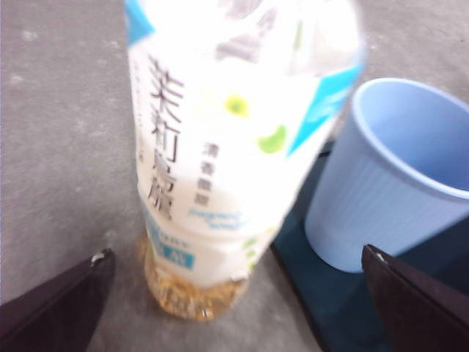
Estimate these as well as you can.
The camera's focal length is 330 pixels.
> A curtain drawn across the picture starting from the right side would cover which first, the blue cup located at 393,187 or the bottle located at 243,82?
The blue cup.
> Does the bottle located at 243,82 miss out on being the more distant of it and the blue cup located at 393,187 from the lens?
Yes.
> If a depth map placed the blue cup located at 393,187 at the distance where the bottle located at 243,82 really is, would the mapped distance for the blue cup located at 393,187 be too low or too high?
Too low.
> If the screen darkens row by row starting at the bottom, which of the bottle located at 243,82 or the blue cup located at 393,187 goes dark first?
The blue cup.
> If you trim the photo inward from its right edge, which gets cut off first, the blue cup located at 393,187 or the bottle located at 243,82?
The blue cup.
